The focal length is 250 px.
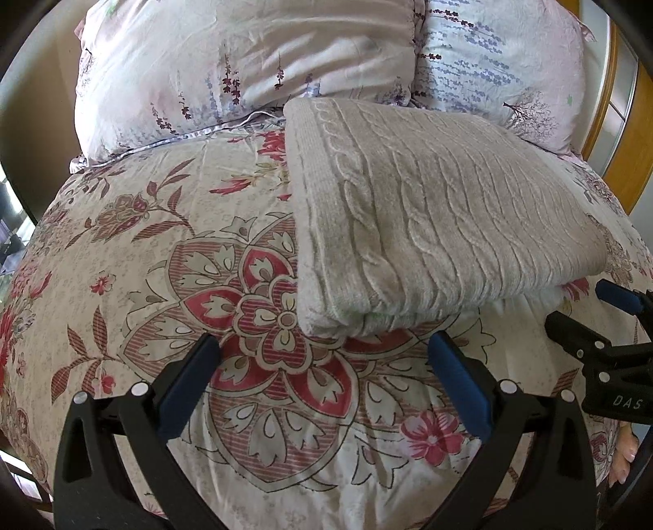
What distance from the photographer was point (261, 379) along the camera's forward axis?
0.101 meters

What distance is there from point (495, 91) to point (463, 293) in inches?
14.66

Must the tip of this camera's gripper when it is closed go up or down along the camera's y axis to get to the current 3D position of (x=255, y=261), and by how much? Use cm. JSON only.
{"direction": "up", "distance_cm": 3.8}

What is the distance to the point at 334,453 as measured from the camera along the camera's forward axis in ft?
0.266

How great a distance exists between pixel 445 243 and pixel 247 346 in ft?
0.336

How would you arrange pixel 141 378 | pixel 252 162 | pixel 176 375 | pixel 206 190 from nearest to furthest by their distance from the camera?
pixel 176 375 → pixel 141 378 → pixel 206 190 → pixel 252 162

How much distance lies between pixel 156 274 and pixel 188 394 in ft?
0.308

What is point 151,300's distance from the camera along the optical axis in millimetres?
124

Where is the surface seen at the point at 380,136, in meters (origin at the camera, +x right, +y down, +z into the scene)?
(0.031, -0.073, 0.125)

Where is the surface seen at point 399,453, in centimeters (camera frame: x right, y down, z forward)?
(3.1, 7.7, 7.9)

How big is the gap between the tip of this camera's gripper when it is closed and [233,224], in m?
0.093

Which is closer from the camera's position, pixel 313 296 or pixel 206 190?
pixel 313 296

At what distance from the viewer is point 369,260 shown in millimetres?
96

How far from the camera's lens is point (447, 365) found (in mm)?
86

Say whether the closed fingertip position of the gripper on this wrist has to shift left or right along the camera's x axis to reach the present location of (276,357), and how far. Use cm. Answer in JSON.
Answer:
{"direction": "left", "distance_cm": 2.2}

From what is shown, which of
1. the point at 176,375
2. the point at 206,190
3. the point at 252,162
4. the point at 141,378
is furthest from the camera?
the point at 252,162

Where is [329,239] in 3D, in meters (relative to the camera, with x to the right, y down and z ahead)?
(0.002, -0.011, 0.097)

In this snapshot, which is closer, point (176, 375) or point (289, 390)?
point (176, 375)

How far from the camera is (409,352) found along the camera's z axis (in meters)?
0.107

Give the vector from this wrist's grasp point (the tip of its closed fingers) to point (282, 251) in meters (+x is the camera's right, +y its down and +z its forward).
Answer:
(-0.025, -0.044, 0.014)

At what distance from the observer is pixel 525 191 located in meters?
0.126

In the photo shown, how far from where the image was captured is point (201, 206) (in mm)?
175

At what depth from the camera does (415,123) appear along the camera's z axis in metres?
0.147

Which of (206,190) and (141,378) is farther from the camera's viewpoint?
(206,190)

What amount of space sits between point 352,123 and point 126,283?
0.586ft

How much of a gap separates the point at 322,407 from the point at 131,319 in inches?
4.71

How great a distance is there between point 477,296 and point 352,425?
0.077m
